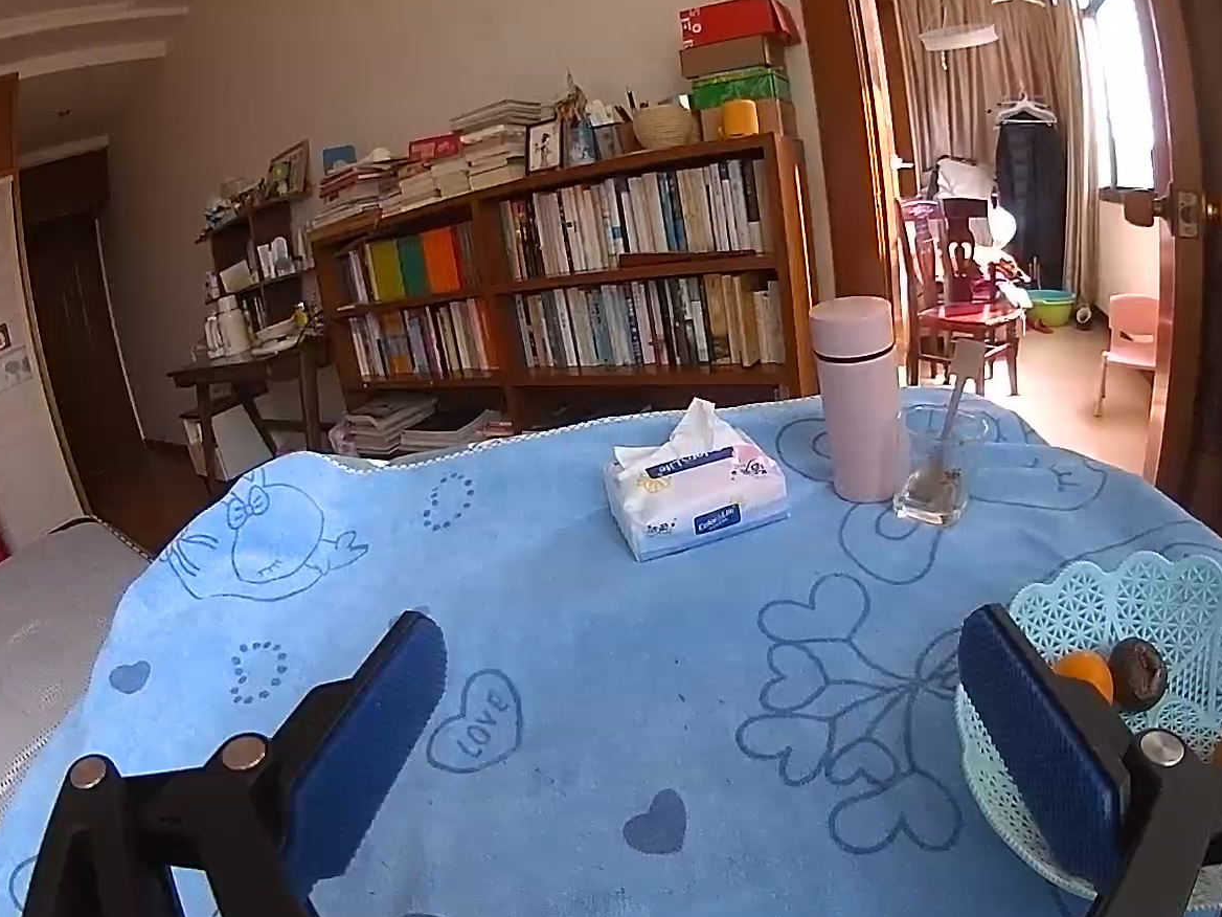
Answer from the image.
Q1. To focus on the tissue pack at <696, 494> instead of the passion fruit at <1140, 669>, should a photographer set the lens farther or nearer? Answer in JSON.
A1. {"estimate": "farther"}

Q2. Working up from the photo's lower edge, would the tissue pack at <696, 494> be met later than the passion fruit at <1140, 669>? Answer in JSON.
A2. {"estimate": "yes"}

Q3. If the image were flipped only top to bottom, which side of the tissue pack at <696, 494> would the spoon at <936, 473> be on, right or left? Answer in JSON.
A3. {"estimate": "right"}

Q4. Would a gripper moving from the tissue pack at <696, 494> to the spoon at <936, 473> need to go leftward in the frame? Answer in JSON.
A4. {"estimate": "no"}

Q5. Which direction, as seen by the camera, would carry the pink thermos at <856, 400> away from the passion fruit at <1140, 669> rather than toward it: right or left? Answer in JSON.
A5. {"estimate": "left"}

